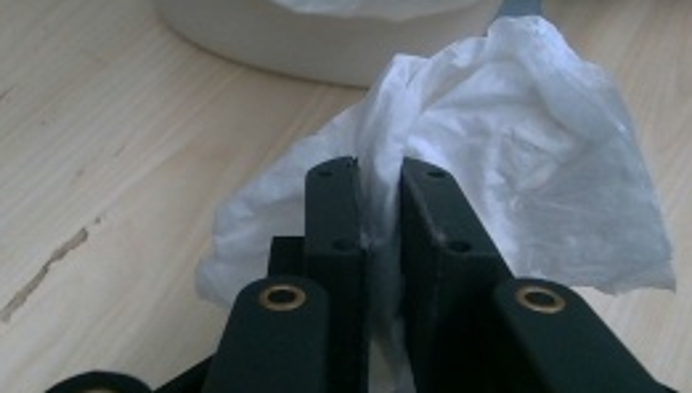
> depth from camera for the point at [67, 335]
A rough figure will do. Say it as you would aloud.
Twenty-two centimetres
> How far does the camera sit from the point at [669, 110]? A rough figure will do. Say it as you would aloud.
Thirty-one centimetres
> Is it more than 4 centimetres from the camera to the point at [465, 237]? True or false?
True
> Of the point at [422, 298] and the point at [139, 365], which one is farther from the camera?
The point at [139, 365]
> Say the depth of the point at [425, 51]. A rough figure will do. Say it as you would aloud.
Twenty-six centimetres
